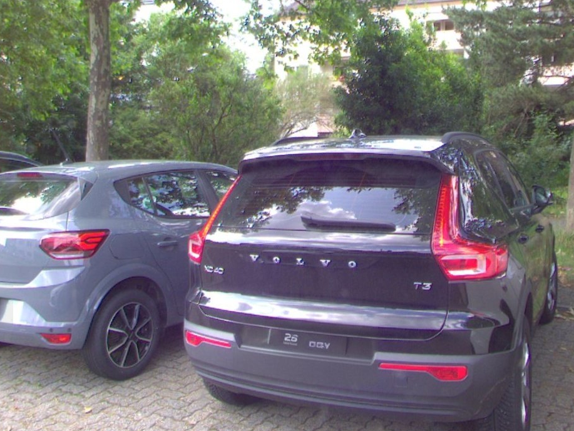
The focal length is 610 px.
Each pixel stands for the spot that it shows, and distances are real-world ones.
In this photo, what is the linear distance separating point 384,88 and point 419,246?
12700 millimetres

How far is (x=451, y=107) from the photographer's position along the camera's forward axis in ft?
48.0

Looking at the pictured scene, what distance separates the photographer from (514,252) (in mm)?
2986

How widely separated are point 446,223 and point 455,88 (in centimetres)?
1276

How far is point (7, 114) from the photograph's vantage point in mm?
27148

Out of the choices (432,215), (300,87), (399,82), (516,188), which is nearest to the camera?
(432,215)

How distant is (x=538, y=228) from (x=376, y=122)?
37.2 ft

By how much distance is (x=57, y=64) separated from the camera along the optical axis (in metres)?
20.1

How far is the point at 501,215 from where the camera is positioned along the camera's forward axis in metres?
3.25

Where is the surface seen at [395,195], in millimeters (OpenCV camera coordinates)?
(518, -95, 2906)

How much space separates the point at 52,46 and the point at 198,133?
18.3 feet

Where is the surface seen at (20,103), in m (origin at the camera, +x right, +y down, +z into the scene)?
(-11.98, -4.89, 27.62)

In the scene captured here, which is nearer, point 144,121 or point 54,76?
point 54,76

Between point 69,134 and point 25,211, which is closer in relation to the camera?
point 25,211

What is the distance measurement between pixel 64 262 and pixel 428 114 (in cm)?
1294

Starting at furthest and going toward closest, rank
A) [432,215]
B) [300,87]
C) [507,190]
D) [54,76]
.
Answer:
1. [300,87]
2. [54,76]
3. [507,190]
4. [432,215]

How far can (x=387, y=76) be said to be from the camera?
14.5m

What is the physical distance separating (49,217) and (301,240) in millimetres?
2147

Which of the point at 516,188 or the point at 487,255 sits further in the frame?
the point at 516,188

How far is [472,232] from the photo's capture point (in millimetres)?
2821

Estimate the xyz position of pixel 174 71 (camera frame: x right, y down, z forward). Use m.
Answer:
(-6.43, -8.01, 35.09)

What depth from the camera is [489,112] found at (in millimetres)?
15134

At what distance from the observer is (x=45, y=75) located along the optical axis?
2304 cm
